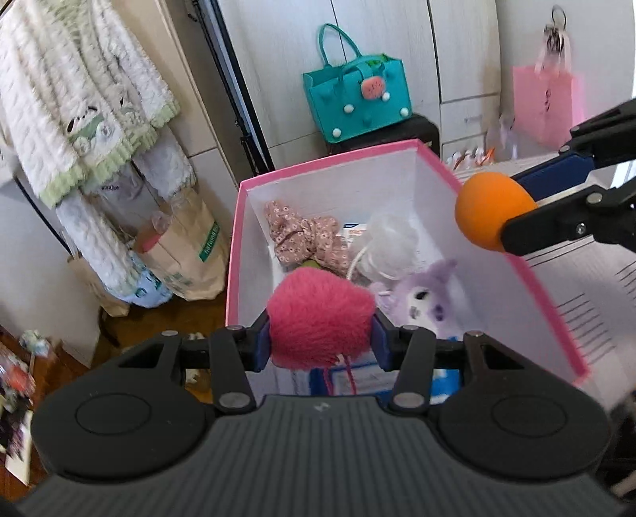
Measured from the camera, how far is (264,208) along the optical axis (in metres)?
0.336

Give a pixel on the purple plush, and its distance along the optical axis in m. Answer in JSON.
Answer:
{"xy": [427, 296], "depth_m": 0.243}

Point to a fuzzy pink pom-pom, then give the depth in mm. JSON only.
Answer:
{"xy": [319, 316], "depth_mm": 132}

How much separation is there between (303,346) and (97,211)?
797 millimetres

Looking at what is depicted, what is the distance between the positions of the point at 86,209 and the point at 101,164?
0.398ft

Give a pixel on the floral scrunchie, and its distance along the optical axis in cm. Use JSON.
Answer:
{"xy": [302, 234], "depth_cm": 30.1}

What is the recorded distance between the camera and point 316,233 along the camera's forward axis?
0.947 feet

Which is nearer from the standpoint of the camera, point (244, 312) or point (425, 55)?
point (244, 312)

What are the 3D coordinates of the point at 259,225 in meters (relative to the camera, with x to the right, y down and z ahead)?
(-0.072, -0.024, 0.349)

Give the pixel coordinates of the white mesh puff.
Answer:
[390, 241]

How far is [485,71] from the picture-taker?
0.936m

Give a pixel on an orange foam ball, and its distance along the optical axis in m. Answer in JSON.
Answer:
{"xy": [490, 210], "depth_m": 0.119}

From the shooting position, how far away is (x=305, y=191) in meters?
0.331

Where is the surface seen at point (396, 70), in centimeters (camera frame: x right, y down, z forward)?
(22.1, -51.0, 73.6)

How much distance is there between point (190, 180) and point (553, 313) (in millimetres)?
1172

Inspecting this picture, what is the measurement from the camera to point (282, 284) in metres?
0.146

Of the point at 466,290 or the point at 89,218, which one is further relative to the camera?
the point at 89,218

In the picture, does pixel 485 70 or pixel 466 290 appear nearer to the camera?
pixel 466 290

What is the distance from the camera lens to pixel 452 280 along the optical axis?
0.286 meters

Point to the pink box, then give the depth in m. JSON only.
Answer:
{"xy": [233, 254], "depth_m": 0.231}

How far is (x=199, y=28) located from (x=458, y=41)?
1012 mm

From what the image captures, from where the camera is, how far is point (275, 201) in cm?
32.8

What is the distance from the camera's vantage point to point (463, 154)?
1190mm
